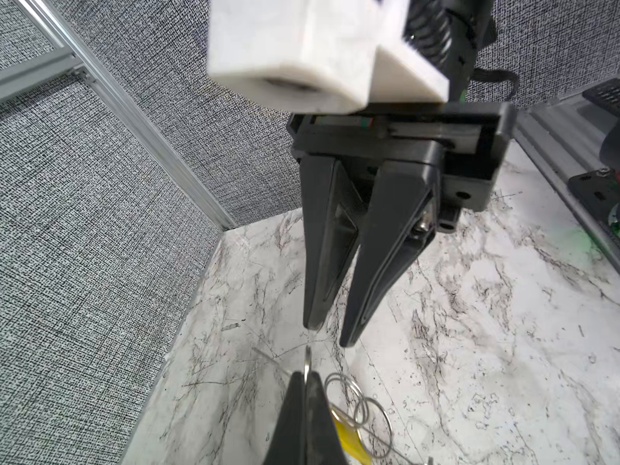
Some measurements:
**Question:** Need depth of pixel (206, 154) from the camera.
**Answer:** Pixel (206, 154) sits 0.67 m from the camera.

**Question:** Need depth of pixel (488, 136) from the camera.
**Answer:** Pixel (488, 136) sits 0.10 m from the camera.

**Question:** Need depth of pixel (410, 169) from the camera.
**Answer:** Pixel (410, 169) sits 0.10 m from the camera.

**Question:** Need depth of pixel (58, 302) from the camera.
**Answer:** Pixel (58, 302) sits 0.43 m from the camera.

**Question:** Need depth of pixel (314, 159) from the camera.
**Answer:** Pixel (314, 159) sits 0.13 m from the camera.

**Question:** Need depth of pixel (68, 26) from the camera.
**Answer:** Pixel (68, 26) sits 0.50 m from the camera.

